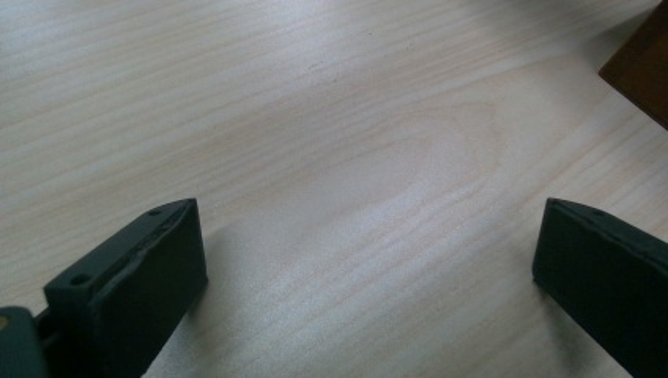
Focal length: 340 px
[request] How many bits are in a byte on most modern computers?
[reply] Eight bits
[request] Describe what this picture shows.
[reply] Two dark gripper fingers are held open over a pale wood-grain surface, with part of a dark brown object at the top right corner.
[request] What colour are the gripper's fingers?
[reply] Black
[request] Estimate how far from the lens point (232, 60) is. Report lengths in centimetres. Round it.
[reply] about 14 cm
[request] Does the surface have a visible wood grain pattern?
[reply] Yes, it does.
